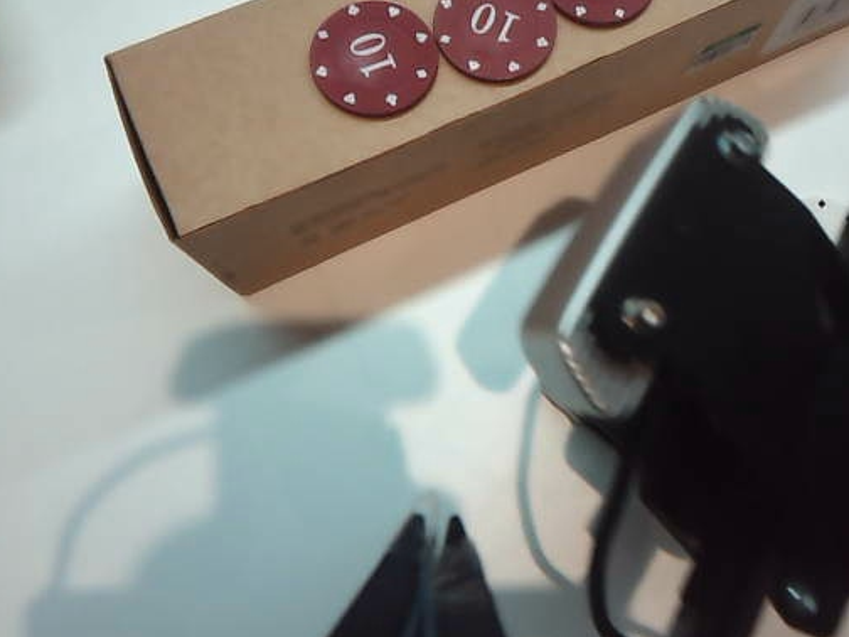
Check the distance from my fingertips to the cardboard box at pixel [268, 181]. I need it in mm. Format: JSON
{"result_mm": 152}
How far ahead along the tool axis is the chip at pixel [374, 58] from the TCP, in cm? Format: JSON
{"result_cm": 16.6}
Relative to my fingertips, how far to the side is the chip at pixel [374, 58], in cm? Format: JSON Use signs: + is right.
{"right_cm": -3.2}
